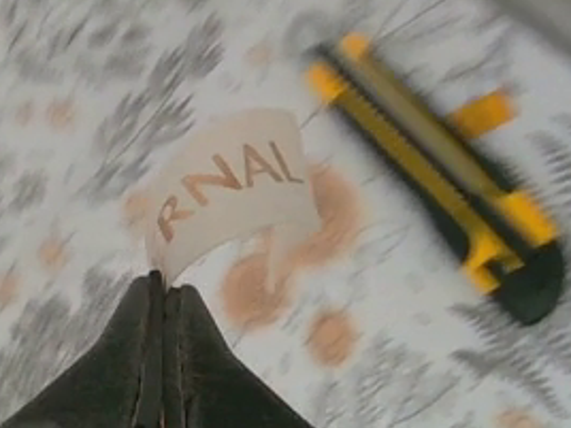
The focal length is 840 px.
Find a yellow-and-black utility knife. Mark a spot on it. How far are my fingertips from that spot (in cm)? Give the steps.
Where the fingertips would meet: at (167, 302), depth ≈ 14.9 cm
Yellow-and-black utility knife: at (486, 218), depth ≈ 33.6 cm
Forward = object depth - fingertip depth = 33.6 - 14.9 = 18.7 cm
Right of the fingertips ≈ 12.6 cm
Down from the fingertips ≈ -1.0 cm
Total distance = √(forward² + right² + down²) = √(18.7² + 12.6² + (-1.0)²) = 22.6 cm
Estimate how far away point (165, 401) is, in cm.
9.2
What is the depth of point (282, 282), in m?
0.369
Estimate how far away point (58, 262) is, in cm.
39.6
